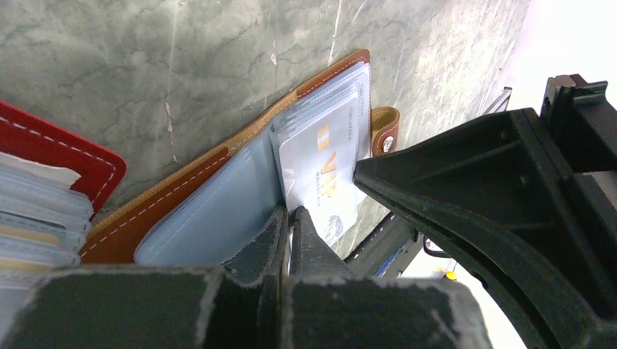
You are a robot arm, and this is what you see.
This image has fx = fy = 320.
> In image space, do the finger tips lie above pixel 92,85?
no
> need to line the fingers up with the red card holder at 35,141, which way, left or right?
left
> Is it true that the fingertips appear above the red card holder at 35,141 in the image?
no
